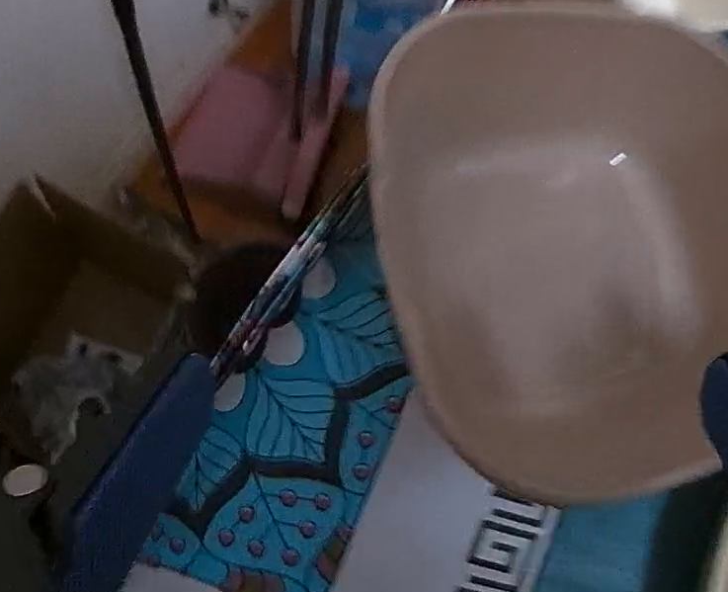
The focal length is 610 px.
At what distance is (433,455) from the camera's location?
0.714ft

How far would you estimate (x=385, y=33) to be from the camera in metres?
0.807

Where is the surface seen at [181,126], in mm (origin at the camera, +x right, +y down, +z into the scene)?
(-334, -291, 1025)

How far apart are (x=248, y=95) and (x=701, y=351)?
0.996 m

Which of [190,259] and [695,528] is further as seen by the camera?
[190,259]

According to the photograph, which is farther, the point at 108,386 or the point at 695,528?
the point at 108,386

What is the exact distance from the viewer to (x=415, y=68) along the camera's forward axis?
18.6 centimetres

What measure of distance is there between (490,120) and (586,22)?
0.176ft

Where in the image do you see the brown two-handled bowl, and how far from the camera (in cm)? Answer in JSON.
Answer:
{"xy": [589, 252], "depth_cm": 23.4}

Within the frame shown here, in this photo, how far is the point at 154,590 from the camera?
186 mm

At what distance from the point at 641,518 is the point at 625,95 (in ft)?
0.579

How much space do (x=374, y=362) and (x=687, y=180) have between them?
0.493 ft

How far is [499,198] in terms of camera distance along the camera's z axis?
23.5 cm

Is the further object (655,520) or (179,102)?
(179,102)

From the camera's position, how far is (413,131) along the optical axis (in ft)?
0.679

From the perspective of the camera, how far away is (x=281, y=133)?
1.034 m

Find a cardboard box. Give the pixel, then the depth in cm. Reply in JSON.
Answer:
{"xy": [65, 272], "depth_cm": 93.7}

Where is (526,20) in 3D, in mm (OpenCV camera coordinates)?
(56, -96, 191)

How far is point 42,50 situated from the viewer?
0.600m
